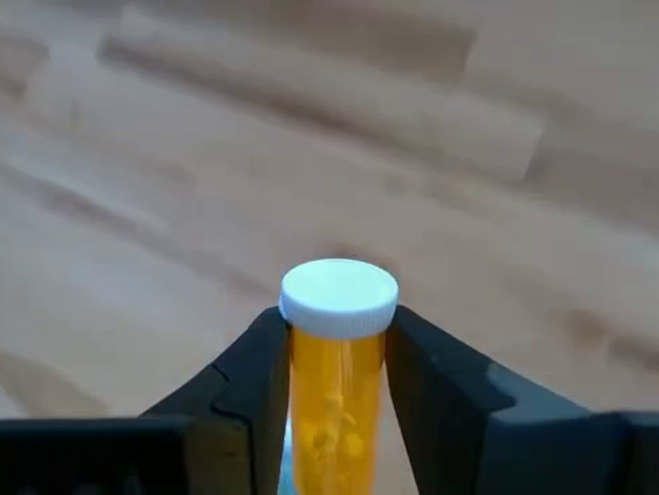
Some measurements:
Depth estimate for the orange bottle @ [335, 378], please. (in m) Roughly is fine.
0.09 meters

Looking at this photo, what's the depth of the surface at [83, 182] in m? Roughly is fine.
0.26 meters

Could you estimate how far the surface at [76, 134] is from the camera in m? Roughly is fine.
0.27 meters

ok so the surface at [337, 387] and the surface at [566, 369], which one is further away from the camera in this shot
The surface at [566, 369]

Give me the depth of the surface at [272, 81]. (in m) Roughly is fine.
0.26 meters

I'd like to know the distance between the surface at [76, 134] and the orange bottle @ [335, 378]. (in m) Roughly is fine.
0.26 meters

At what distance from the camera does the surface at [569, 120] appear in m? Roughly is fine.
0.23 meters

